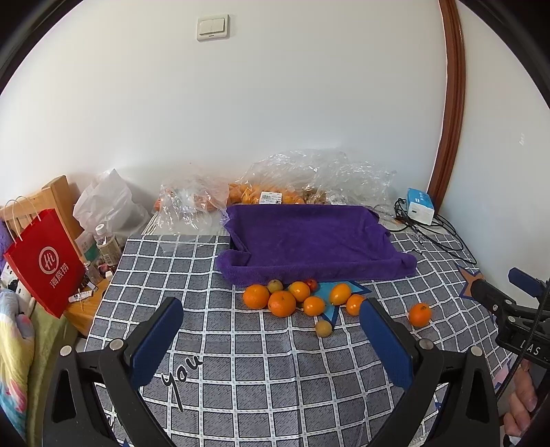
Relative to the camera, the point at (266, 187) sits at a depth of 56.4 centimetres.
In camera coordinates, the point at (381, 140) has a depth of 55.9 centimetres.
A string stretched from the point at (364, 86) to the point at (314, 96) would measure 16.7 centimetres.
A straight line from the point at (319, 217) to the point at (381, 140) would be 35.7 centimetres long.
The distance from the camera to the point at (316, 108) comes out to 50.9 centimetres.
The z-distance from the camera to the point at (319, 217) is 51.0 centimetres.
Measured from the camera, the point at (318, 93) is 48.3 centimetres away.
